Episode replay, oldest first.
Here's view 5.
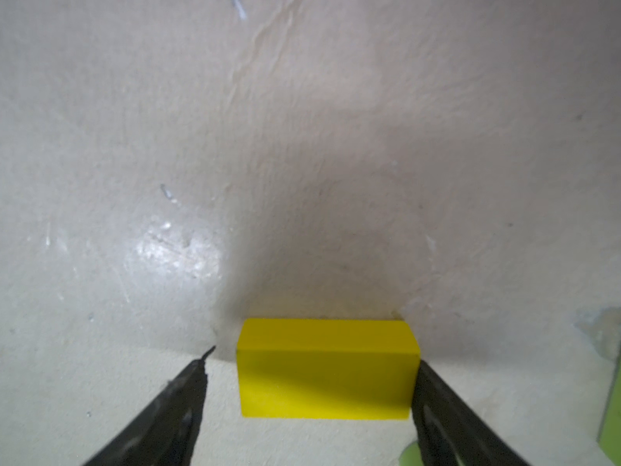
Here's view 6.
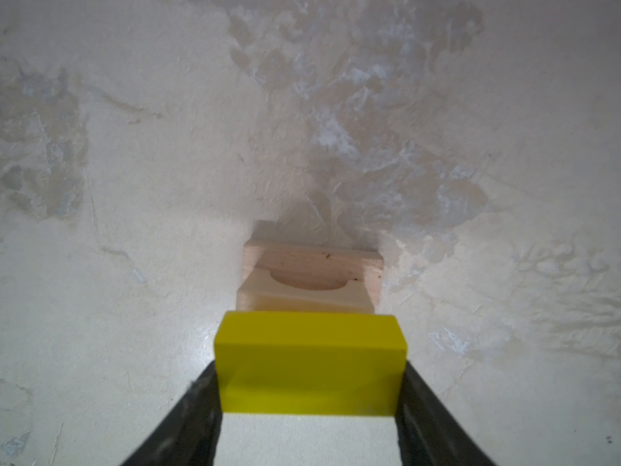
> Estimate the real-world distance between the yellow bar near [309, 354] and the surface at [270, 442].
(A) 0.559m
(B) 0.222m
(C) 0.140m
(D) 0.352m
(C) 0.140m
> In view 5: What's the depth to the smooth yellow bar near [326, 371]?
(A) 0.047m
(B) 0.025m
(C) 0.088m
(C) 0.088m
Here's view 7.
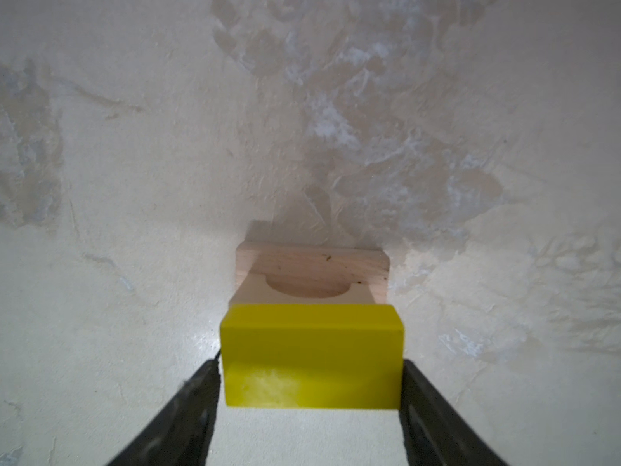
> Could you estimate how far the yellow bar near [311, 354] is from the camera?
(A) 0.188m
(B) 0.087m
(B) 0.087m
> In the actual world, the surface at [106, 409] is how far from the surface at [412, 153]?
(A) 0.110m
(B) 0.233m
(B) 0.233m
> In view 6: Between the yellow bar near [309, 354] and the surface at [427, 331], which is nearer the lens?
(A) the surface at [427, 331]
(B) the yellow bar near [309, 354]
(B) the yellow bar near [309, 354]
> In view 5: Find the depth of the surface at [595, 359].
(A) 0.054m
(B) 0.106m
(B) 0.106m
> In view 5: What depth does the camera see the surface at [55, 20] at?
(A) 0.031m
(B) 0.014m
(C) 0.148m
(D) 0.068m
(D) 0.068m
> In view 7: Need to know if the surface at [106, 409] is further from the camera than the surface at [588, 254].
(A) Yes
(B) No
(A) Yes
